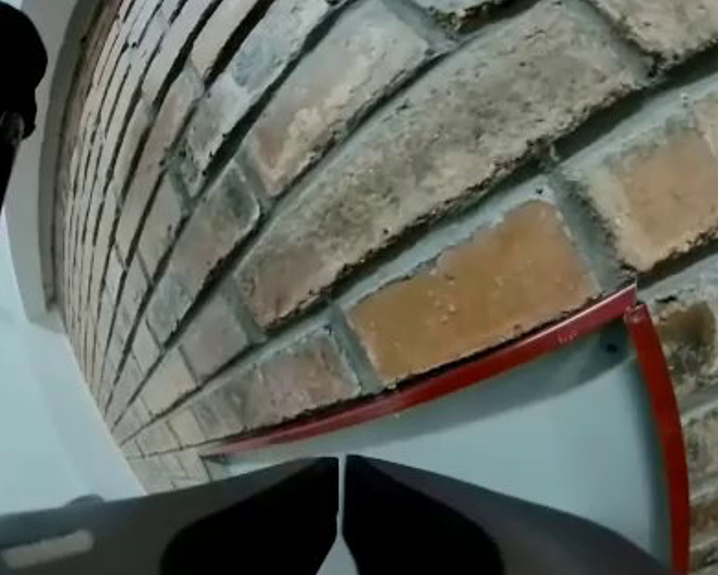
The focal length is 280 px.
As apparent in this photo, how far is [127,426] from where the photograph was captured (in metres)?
0.513

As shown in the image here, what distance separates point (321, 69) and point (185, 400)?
0.340 metres

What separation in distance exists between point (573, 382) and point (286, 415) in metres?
0.178

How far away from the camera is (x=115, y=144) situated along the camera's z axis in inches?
10.01

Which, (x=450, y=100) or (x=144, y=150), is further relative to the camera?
(x=144, y=150)

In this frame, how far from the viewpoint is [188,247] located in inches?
8.07

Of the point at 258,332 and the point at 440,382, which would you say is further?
the point at 258,332

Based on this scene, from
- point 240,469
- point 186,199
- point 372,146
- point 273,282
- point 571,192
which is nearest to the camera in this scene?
point 571,192

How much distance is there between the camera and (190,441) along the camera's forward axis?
29.8cm

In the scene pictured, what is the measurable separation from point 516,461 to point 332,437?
11.2 cm

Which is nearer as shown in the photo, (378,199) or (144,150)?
(378,199)

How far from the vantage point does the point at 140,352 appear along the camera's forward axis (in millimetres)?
318

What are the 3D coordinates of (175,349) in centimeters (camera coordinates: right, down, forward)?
(-19.5, 6.2, 25.5)

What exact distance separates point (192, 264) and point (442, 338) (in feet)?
0.651

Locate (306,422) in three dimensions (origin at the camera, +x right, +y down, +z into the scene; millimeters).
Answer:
(-36, 93, 175)

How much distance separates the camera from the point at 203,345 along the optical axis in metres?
0.222

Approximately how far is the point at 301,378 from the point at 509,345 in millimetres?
124

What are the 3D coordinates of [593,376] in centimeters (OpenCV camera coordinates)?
(9.6, 3.3, 9.0)

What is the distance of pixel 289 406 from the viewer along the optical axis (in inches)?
7.14

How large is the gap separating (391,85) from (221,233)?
0.139 meters

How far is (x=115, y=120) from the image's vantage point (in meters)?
0.248

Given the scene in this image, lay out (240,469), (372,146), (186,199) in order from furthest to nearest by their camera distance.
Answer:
(240,469) → (186,199) → (372,146)

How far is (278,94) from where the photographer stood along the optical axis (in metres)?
0.140
